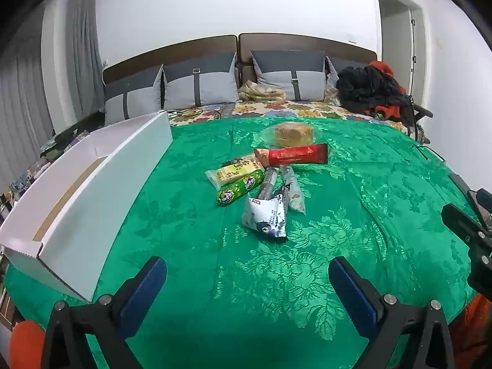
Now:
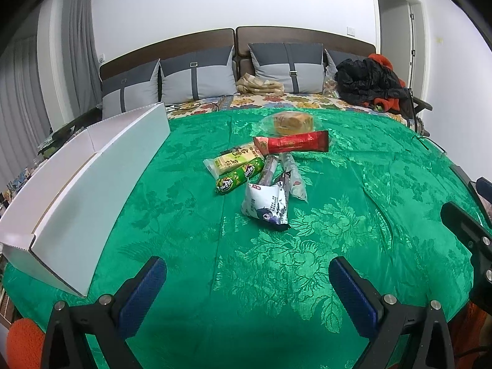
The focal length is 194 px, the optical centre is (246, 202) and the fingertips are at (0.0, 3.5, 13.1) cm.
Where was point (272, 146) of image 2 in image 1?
[273, 158]
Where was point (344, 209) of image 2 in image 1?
[341, 221]
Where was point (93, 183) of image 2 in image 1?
[98, 193]
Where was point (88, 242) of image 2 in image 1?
[93, 250]
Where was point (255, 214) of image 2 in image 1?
[255, 227]
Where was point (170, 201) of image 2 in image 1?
[172, 211]
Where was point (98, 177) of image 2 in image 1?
[102, 187]
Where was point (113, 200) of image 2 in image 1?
[117, 208]
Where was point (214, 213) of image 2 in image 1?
[215, 224]
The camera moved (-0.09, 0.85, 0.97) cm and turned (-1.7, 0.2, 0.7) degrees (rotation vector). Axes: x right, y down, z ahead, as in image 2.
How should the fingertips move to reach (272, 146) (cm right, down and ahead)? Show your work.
Match in image 1: (273, 158)
Lens distortion: small
With the camera's turn undone = (273, 158) rotated by (1.7, -0.2, -0.7) degrees = (272, 152)
Disparity in y = 152 - 146 = 6 px, too small to triangulate
Estimated depth: about 33.0 cm
Right of the camera: about 4.7 cm
Down from the camera: about -10.0 cm
Offset = (right, down, depth) - fingertips = (4.7, -10.0, 33.0) - (0.0, 3.5, 13.1) = (4.7, -13.5, 19.9) cm
Would the fingertips close on that exact spot? no
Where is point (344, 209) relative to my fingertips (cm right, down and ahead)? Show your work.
Match in image 1: (341, 221)
Lens distortion: small
With the camera's turn undone = (341, 221) rotated by (1.7, -0.2, -0.7) degrees = (340, 214)
Disparity in y = 214 - 209 = 5 px, too small to triangulate
Estimated depth: about 24.5 cm
Right of the camera: about 13.8 cm
Down from the camera: about 1.0 cm
Offset = (right, down, depth) - fingertips = (13.8, 1.0, 24.5) - (0.0, 3.5, 13.1) = (13.8, -2.5, 11.4) cm
Would the fingertips close on that exact spot? no
